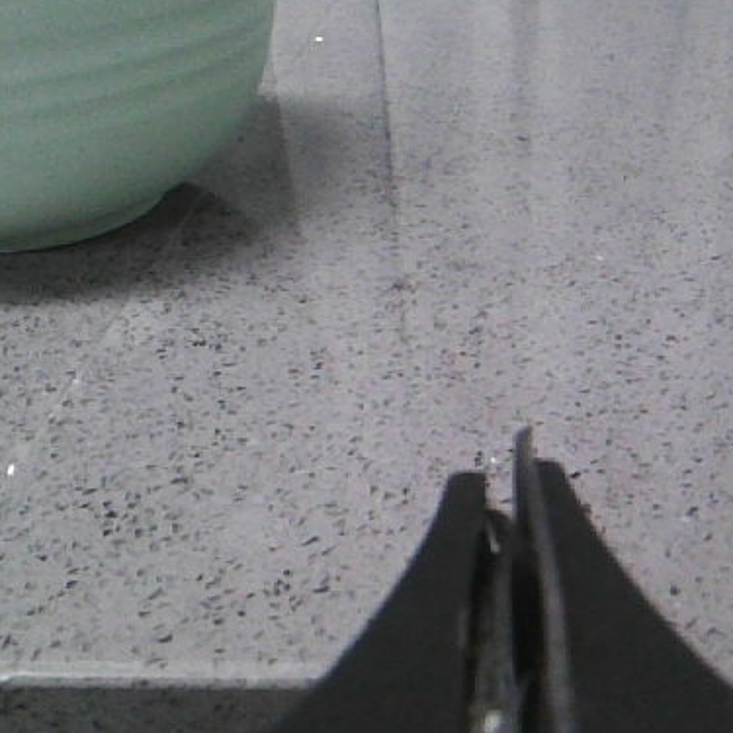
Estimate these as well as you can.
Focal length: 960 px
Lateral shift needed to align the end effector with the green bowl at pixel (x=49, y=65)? Left: 122 millimetres.
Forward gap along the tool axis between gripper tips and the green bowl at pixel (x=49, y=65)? 165 millimetres.
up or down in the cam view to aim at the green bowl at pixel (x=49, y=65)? Up.
